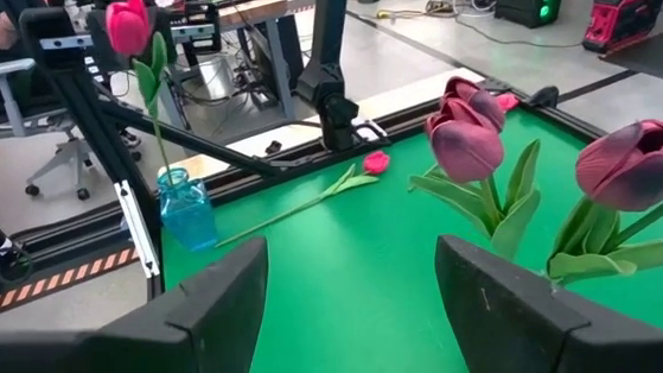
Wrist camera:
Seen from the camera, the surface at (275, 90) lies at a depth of 224 centimetres.
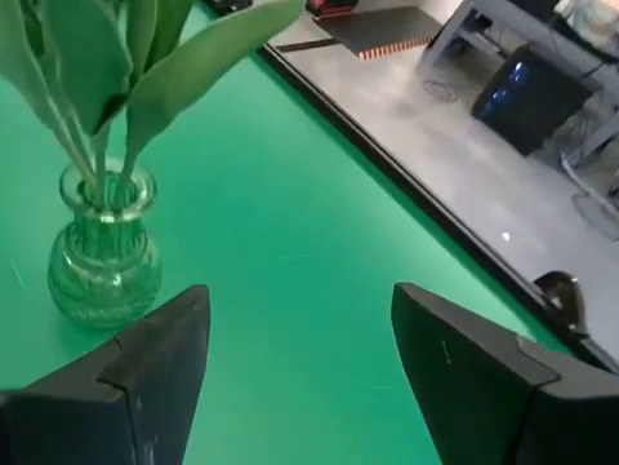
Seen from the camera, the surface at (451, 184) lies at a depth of 223 centimetres.
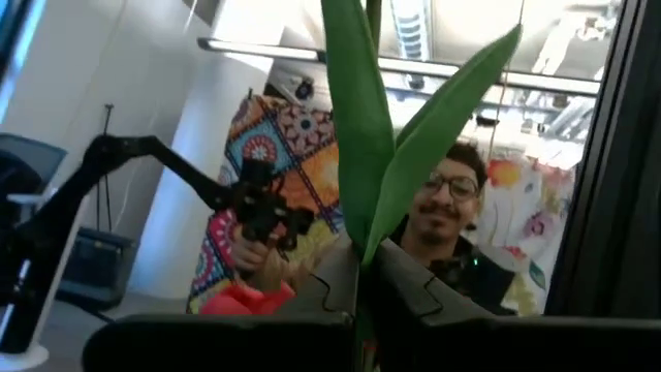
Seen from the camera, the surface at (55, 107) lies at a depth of 271 centimetres.
